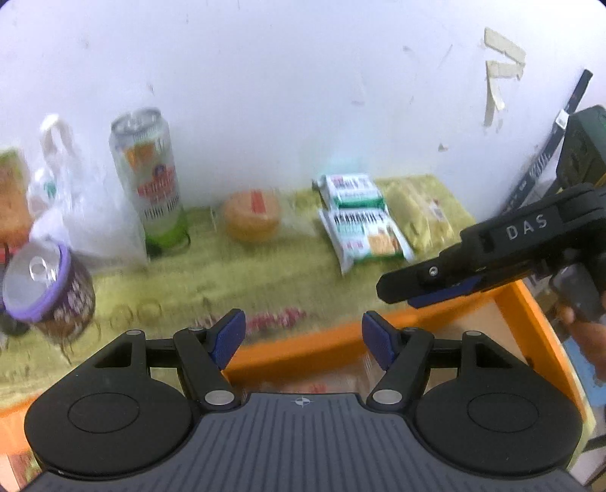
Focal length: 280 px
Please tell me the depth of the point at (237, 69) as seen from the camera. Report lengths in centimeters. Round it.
25
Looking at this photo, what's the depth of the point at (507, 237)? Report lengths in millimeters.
97
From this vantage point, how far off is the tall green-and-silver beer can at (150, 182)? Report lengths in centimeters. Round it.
25
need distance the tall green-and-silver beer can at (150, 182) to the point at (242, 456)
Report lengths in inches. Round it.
11
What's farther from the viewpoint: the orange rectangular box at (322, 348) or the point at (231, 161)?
point at (231, 161)
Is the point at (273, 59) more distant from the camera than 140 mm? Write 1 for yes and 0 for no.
1
